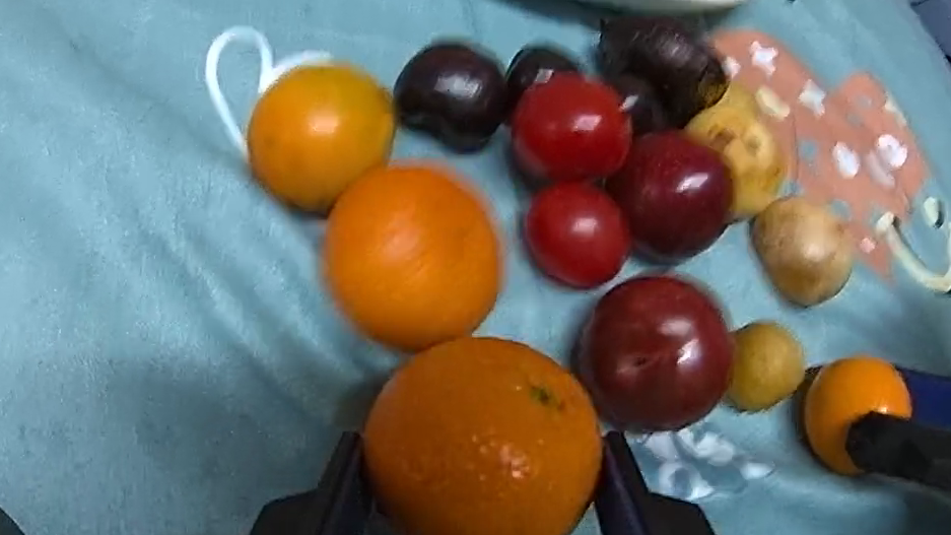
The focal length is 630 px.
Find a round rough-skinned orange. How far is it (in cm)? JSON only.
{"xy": [482, 451], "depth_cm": 9.7}
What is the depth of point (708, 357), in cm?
14.5
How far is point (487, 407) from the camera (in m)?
0.100
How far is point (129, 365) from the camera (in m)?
0.128
